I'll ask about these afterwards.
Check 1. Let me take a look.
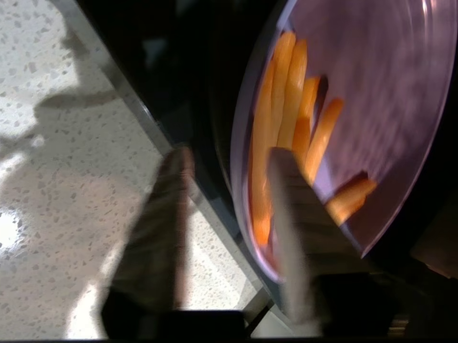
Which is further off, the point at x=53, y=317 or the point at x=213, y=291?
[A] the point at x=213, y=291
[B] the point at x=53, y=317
A
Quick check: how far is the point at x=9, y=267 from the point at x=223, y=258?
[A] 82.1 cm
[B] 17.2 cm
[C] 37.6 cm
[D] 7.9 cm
B
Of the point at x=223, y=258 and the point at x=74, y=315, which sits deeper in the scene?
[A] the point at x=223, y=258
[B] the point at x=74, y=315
A
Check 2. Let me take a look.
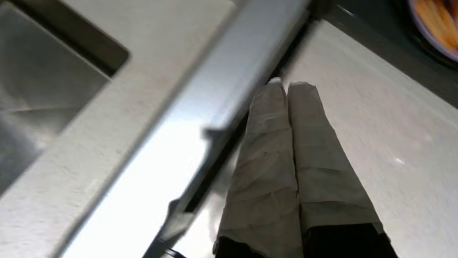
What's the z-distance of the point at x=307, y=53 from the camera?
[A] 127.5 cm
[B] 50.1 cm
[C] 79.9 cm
B
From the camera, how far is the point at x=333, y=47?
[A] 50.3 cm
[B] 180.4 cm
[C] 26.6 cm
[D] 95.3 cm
A
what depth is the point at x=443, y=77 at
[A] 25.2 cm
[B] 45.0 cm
B
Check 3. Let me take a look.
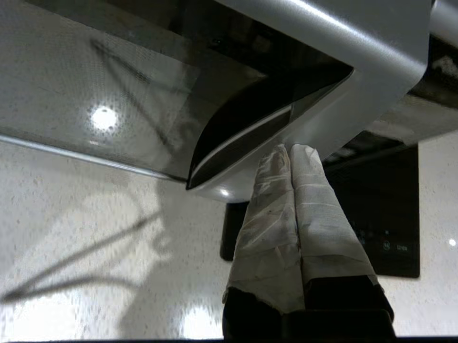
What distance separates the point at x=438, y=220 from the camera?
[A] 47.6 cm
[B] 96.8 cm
A
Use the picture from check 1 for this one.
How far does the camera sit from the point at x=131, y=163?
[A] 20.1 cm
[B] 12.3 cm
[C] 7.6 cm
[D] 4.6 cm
A
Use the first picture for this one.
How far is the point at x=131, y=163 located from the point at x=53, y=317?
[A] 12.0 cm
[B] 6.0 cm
A
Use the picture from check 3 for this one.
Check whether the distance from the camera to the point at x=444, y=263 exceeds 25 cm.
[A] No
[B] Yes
B
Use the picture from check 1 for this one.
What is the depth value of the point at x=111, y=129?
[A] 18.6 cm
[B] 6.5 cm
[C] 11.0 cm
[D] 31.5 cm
A
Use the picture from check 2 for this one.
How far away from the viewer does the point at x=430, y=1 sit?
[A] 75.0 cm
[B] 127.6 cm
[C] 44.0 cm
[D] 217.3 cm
C
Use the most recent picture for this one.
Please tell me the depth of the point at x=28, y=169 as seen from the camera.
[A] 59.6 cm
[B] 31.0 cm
B
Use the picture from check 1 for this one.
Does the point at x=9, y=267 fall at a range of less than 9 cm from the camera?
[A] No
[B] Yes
A
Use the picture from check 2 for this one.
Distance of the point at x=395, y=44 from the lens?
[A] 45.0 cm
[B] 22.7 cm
A
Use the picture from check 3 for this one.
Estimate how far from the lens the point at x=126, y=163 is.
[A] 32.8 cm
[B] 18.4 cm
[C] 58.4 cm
A
